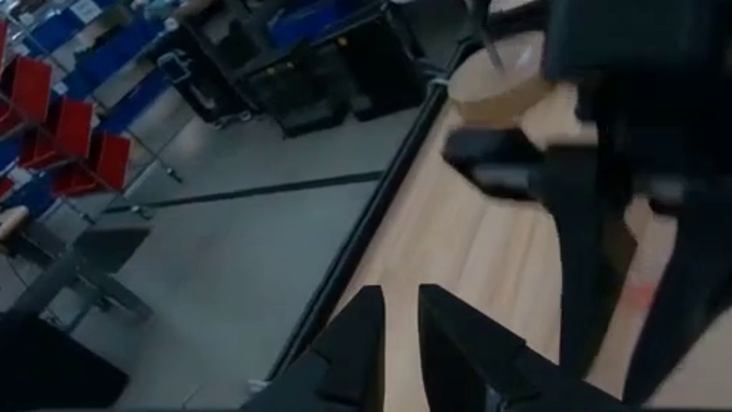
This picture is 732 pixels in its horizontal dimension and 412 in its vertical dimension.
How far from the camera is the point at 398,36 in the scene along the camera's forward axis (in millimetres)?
2419

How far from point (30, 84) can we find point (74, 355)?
1910 millimetres

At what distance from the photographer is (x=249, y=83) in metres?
3.16

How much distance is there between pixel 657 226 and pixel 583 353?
250 mm

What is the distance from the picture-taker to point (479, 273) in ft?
1.41

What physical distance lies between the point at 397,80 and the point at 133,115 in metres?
2.55

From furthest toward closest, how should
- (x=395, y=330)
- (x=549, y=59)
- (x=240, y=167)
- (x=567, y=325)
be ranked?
(x=240, y=167) → (x=395, y=330) → (x=567, y=325) → (x=549, y=59)

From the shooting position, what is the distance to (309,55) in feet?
9.00

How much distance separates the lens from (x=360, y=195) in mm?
2277

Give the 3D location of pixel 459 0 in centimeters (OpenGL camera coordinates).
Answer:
(59.0, 130.3, -310.0)

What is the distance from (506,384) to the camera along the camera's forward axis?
6.2 centimetres

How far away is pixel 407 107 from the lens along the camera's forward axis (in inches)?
104.46

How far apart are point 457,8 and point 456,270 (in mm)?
2931

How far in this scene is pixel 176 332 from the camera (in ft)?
7.45

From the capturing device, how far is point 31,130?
3123 millimetres

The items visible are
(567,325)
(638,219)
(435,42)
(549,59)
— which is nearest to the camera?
(549,59)

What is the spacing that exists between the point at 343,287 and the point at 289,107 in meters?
2.74

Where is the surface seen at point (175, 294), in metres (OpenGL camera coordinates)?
(-1.038, -0.483, -2.552)

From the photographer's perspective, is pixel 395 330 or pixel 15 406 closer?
pixel 395 330

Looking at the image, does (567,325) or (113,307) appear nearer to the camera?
(567,325)

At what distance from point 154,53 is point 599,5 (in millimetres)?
4151

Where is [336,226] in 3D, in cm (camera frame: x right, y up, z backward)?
(-13.7, -9.6, -219.7)

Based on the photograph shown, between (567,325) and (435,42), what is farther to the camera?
(435,42)
